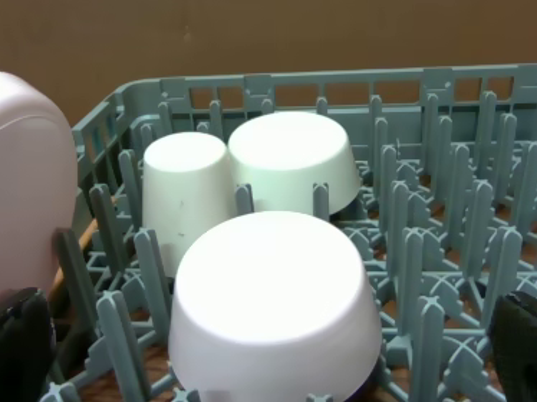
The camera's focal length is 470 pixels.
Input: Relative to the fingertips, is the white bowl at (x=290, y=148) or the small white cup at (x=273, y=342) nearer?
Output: small white cup
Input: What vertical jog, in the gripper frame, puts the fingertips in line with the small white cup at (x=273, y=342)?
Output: down: 9.0 cm
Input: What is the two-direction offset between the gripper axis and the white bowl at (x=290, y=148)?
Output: right: 1.3 cm; down: 8.1 cm
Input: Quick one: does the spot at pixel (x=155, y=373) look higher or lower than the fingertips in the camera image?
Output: lower
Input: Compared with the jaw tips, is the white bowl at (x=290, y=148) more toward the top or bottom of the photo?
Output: top
